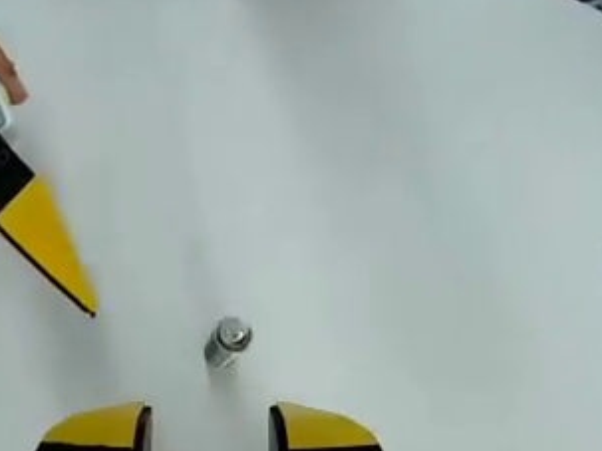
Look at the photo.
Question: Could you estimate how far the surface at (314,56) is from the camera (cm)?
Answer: 32.8 cm

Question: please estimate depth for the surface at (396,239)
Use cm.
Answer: 26.8 cm

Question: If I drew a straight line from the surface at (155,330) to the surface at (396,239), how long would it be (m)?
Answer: 0.157 m

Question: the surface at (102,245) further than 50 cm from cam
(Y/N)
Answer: N

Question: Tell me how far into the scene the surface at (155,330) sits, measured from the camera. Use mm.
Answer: 203 mm

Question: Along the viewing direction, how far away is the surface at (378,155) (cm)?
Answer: 29.5 cm

